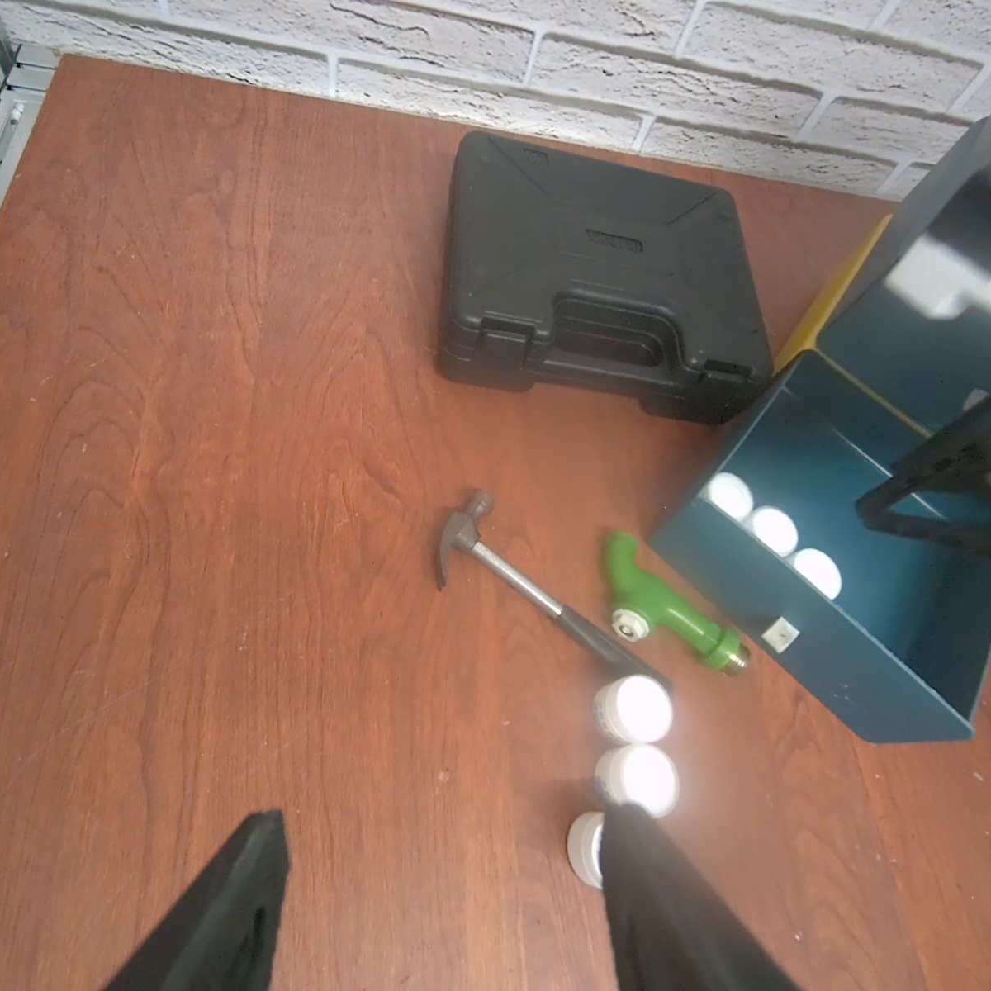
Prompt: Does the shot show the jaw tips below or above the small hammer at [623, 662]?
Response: below

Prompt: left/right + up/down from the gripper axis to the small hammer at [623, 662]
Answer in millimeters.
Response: right: 106 millimeters / down: 144 millimeters

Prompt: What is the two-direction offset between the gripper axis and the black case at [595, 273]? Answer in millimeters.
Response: right: 102 millimeters / up: 51 millimeters

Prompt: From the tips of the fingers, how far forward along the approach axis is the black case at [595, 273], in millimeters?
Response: around 350 millimeters

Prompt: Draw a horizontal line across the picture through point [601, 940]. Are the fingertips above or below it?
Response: above

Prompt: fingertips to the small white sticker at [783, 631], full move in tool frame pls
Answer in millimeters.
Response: right: 206 millimeters / down: 130 millimeters / forward: 211 millimeters

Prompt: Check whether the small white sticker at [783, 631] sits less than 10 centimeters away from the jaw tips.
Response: no

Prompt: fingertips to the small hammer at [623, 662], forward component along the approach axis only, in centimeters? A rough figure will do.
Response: around 20 centimeters

